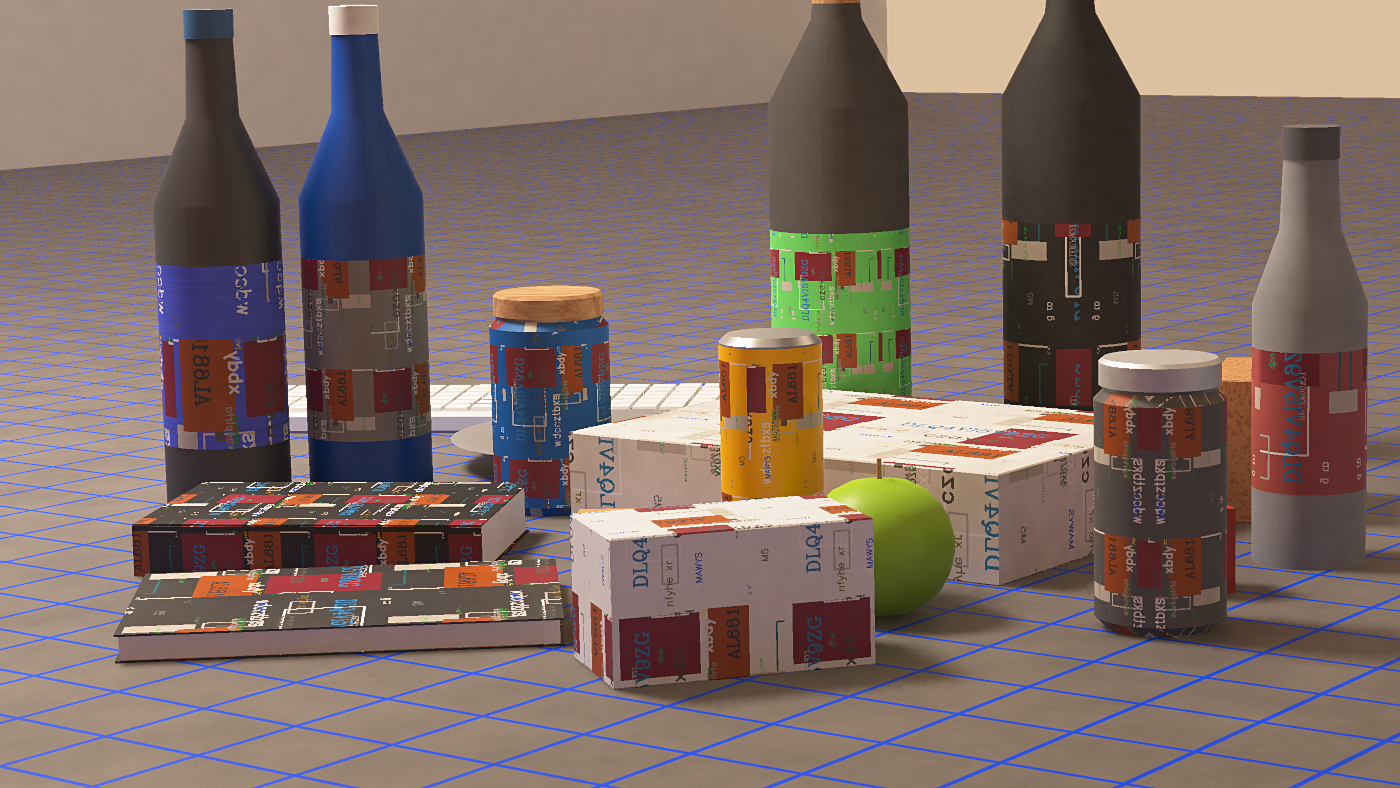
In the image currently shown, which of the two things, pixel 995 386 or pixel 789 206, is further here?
pixel 995 386

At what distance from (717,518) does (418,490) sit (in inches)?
14.46

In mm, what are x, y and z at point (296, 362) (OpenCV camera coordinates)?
(-334, -26, 2509)

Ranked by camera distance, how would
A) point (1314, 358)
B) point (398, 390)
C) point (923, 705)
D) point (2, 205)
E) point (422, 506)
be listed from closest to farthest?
point (923, 705)
point (1314, 358)
point (422, 506)
point (398, 390)
point (2, 205)

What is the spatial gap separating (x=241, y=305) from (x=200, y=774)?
60.9cm

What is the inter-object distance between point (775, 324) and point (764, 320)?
821 millimetres

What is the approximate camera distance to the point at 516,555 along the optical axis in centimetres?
167.8

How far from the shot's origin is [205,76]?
5.927ft

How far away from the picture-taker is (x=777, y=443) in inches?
60.48

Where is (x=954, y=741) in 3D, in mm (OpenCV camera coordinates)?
(106, 145, 1264)

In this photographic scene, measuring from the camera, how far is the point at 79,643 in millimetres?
1484

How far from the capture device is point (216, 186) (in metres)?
1.798

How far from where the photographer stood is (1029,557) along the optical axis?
5.215 feet

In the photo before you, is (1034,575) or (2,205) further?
(2,205)

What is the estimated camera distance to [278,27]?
5470 mm

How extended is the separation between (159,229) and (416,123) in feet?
13.086

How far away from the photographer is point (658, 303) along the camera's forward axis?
2874mm

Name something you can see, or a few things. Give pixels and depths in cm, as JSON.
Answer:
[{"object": "box", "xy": [722, 590], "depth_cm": 137.4}, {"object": "bottle", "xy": [1309, 373], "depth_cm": 157.5}]
